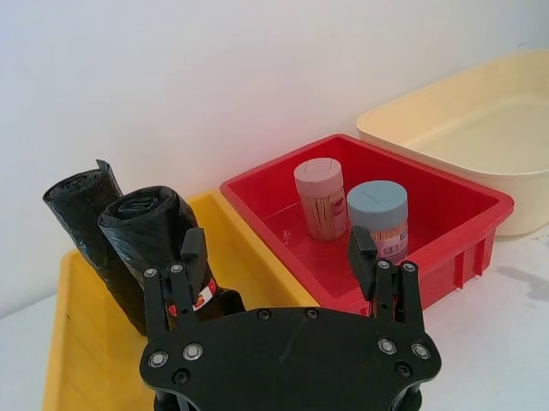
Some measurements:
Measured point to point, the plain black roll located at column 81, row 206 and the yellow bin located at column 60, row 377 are 131 millimeters apart.
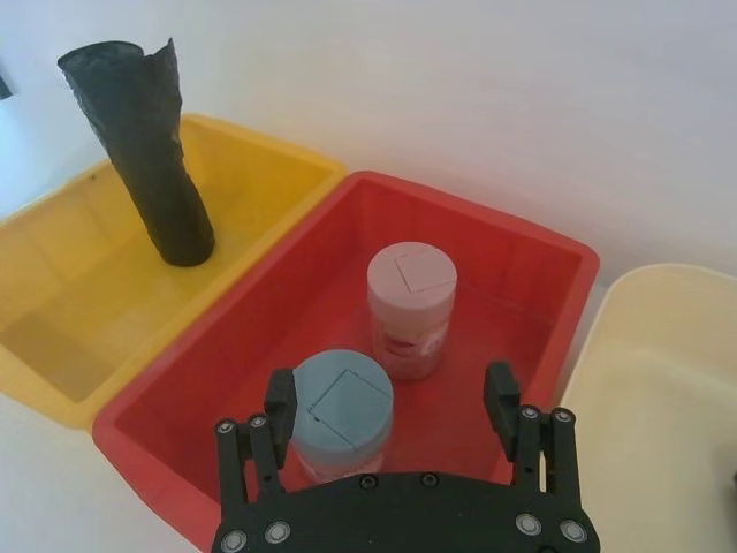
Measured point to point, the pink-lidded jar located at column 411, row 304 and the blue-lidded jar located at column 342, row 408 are 72 millimeters apart.
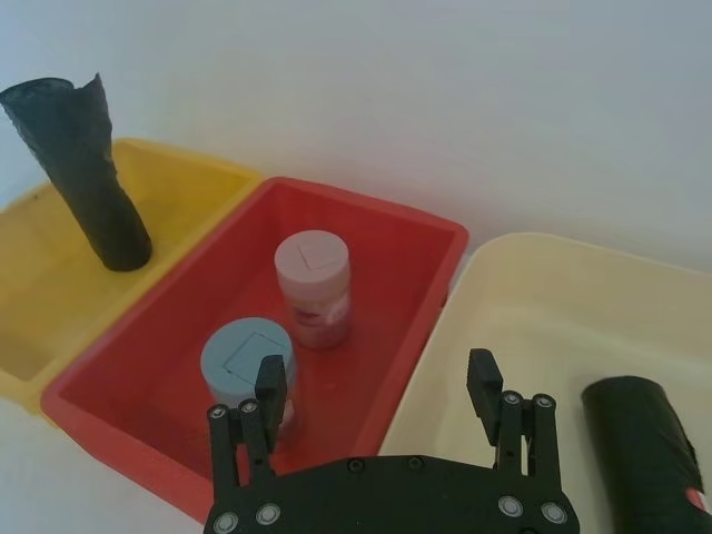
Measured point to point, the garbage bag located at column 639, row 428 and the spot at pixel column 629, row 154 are 187 millimeters apart.
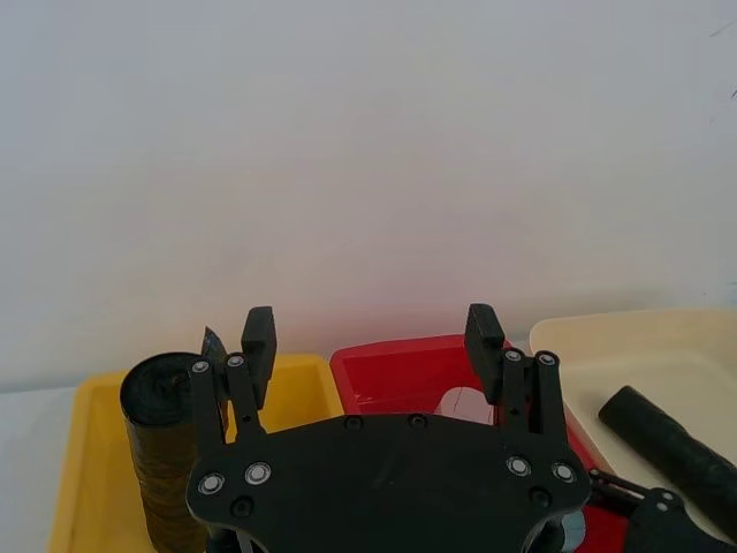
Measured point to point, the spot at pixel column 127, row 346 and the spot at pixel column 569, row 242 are 456 millimeters apart.
